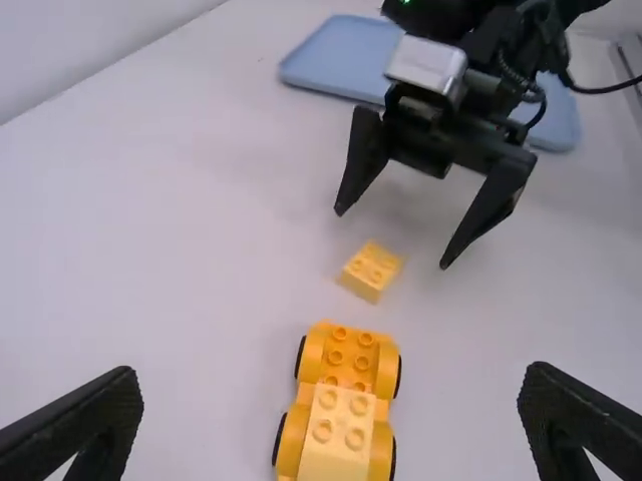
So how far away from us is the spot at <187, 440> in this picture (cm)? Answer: 21.5 cm or so.
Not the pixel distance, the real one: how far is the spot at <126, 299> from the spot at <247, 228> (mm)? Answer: Roughly 104 mm in a straight line.
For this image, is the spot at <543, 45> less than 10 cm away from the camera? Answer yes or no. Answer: no
